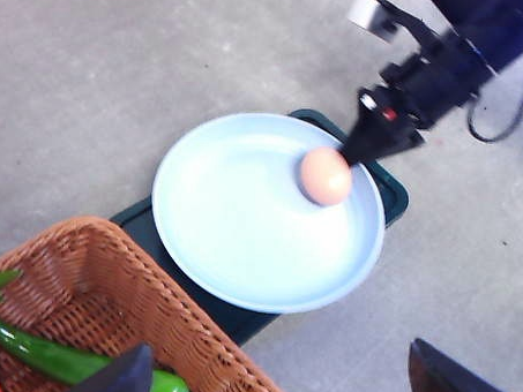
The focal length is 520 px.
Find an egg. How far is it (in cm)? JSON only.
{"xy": [326, 178], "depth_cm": 50.4}
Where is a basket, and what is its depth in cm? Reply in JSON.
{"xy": [90, 289], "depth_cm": 43.3}
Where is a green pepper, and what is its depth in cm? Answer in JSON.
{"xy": [67, 364], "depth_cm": 37.5}
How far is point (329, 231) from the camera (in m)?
0.507
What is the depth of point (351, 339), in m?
0.456
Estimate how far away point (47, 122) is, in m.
0.532
